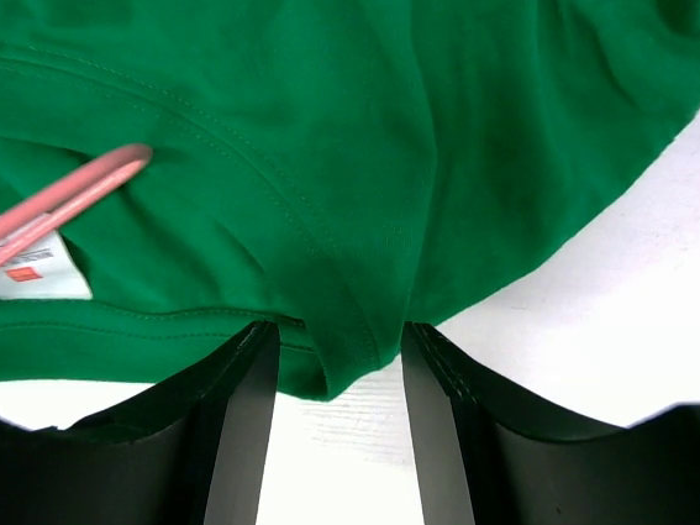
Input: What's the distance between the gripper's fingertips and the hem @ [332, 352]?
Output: 1.0 cm
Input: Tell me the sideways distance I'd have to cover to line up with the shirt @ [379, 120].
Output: right by 1.1 cm
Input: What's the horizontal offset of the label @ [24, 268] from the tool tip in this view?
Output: left by 9.5 cm
